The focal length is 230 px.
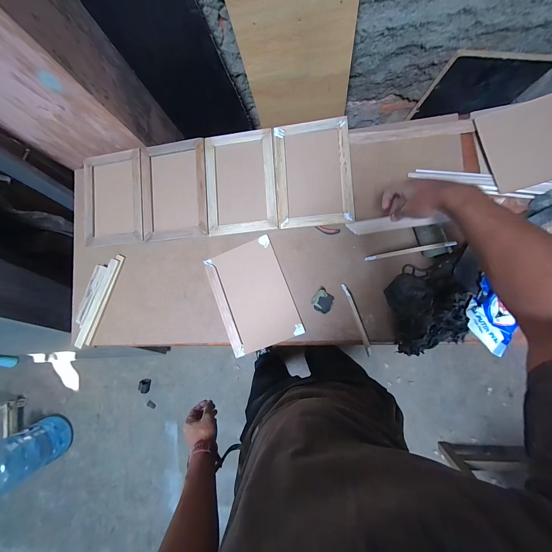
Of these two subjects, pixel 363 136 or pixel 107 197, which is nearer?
pixel 363 136

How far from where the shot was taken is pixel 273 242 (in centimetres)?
67.3

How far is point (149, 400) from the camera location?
1.508 m

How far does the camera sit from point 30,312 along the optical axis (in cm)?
80.7

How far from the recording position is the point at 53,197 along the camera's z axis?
0.873 metres

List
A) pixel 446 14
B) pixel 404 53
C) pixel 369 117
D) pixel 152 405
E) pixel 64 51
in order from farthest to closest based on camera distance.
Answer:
pixel 152 405 → pixel 369 117 → pixel 404 53 → pixel 446 14 → pixel 64 51

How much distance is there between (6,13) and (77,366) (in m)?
1.753

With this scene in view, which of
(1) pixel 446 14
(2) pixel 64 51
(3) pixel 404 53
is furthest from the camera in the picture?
(3) pixel 404 53

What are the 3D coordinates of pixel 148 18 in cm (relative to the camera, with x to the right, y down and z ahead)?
(-36.5, -73.6, 67.1)

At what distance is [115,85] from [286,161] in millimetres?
539

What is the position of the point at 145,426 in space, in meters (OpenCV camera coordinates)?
(-0.854, 0.980, 1.532)

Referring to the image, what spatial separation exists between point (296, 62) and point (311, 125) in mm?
242

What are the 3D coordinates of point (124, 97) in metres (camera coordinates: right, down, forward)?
(-0.452, -0.534, 0.703)

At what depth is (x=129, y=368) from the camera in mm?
1538

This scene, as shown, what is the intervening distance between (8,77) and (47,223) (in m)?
0.557

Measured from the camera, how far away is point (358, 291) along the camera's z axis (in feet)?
2.075

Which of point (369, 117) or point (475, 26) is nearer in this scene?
point (475, 26)

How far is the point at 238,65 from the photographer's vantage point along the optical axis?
2.581ft

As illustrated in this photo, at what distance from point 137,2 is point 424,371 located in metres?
1.827

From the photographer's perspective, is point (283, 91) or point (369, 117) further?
point (369, 117)

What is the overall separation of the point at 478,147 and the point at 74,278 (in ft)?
4.042

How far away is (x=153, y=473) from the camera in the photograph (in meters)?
1.523

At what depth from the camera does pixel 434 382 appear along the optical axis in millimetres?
1236
